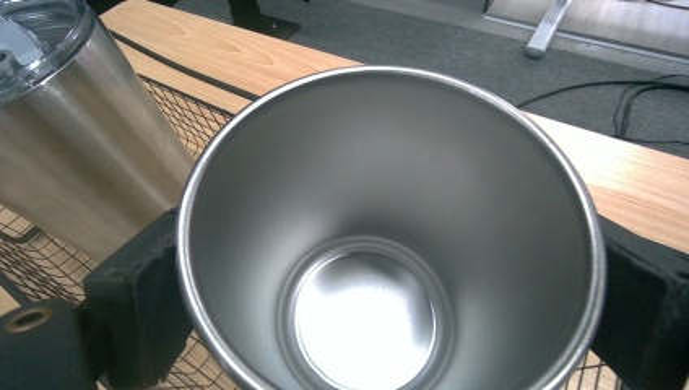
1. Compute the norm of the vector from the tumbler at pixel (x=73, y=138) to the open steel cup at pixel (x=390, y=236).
~13.5 centimeters
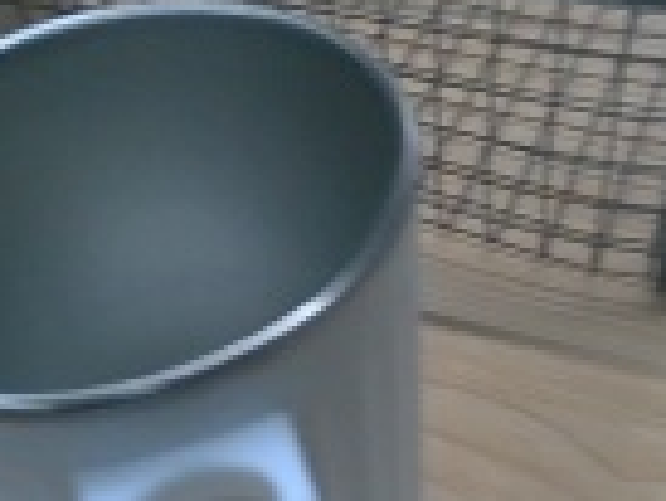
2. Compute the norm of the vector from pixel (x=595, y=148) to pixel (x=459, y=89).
~4.7 centimeters
